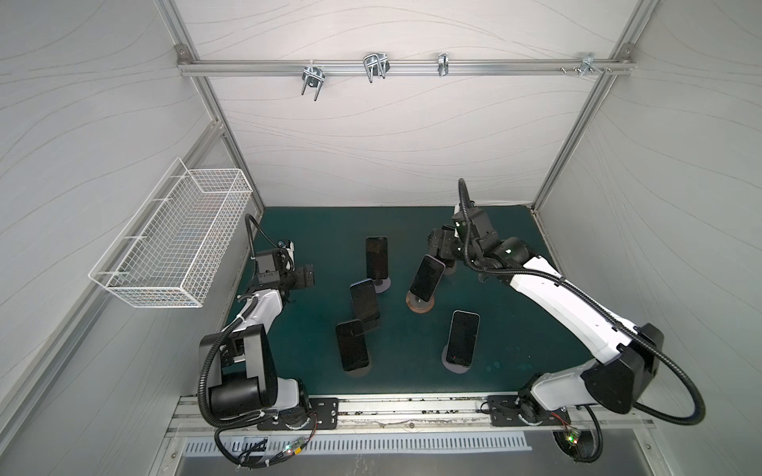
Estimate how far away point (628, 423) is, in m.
0.745
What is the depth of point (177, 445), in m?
0.709
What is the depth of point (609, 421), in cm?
74.6
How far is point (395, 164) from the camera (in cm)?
112.0
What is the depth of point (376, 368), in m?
0.828
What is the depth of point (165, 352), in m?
0.711
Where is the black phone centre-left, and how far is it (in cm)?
(364, 297), 82.2 cm
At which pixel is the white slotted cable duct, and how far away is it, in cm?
(254, 449), 72.3 cm
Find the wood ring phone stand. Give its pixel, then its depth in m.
(416, 305), 0.950 m
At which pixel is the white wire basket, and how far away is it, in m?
(174, 248), 0.704 m
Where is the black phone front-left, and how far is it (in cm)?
(350, 336), 75.0 cm
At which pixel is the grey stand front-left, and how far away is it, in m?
(358, 373), 0.807 m
